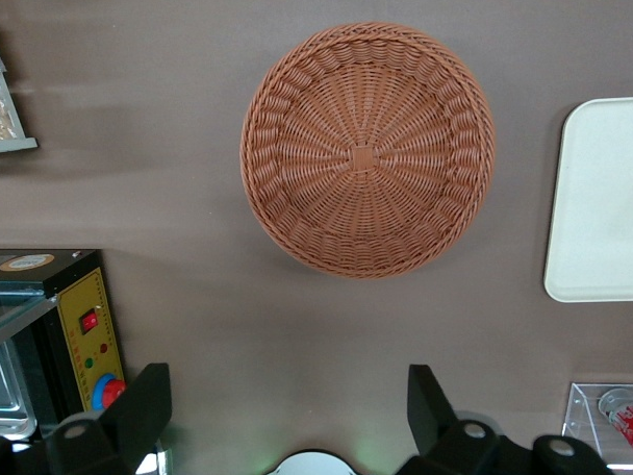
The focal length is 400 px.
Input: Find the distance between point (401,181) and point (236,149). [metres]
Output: 0.218 meters.
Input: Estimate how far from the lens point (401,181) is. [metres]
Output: 0.514 meters.
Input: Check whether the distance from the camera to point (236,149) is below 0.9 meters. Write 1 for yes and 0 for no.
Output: 1
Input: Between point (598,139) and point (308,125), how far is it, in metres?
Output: 0.355 meters.
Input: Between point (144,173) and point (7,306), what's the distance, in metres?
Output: 0.226 meters.
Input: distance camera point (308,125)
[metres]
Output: 0.503 meters.
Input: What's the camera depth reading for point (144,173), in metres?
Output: 0.552 meters.
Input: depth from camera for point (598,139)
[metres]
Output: 0.487 meters.
